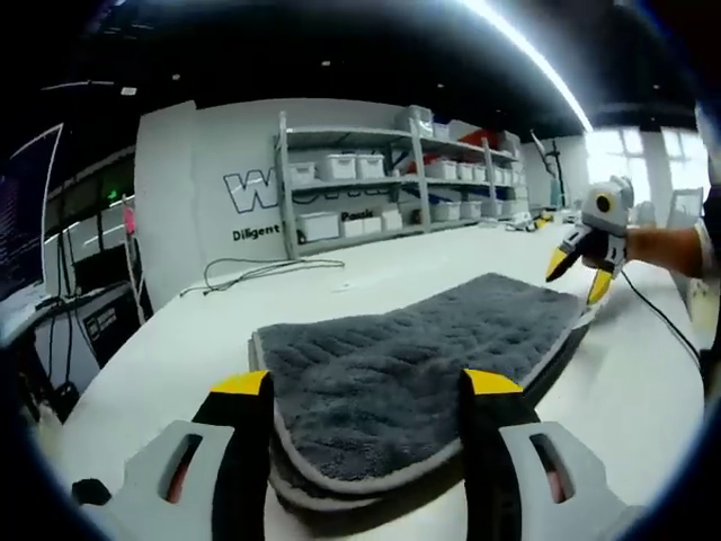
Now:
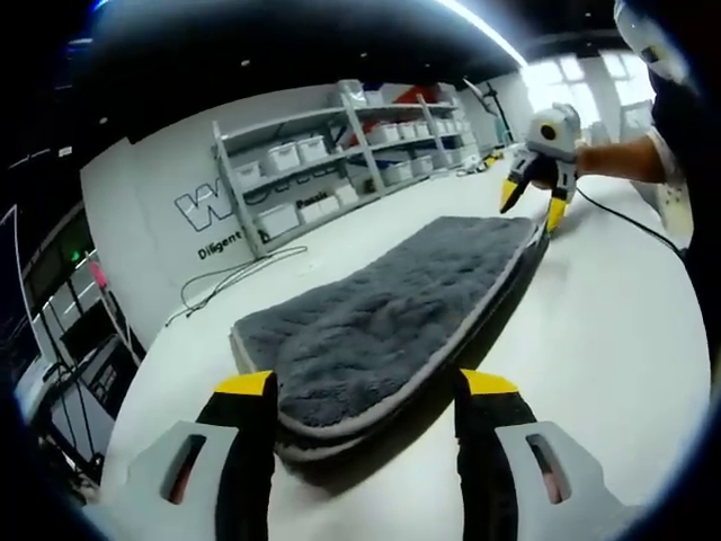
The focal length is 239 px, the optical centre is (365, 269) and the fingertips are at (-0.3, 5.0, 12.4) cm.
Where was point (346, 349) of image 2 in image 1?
[378, 398]
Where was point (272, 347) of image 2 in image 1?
[294, 370]
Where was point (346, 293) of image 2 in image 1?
[385, 332]
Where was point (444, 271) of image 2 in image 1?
[492, 335]
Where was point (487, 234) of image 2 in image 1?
[536, 305]
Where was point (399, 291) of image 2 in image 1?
[443, 347]
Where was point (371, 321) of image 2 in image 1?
[409, 374]
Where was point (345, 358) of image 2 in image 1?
[375, 409]
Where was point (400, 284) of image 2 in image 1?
[444, 338]
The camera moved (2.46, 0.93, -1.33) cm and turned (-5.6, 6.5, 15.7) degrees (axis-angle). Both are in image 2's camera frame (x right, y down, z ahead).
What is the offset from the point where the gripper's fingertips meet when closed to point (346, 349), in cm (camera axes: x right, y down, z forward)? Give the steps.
Match in image 1: (378, 398)
Lens distortion: too large to triangulate
Depth: about 14.4 cm
Right of the camera: about -1.2 cm
Down from the camera: about 5.0 cm
From the fingertips = (right, down, depth) - fingertips = (-1.2, 5.0, 14.4) - (-0.3, 5.0, 12.4) = (-0.9, 0.0, 2.0) cm
Between the fingers? no
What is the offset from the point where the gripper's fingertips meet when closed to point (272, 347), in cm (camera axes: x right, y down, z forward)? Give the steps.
Match in image 1: (294, 370)
Lens distortion: too large to triangulate
Depth: about 16.0 cm
Right of the camera: about -6.8 cm
Down from the camera: about 5.7 cm
From the fingertips = (right, down, depth) - fingertips = (-6.8, 5.7, 16.0) - (-0.3, 5.0, 12.4) = (-6.5, 0.7, 3.6) cm
Between the fingers? no
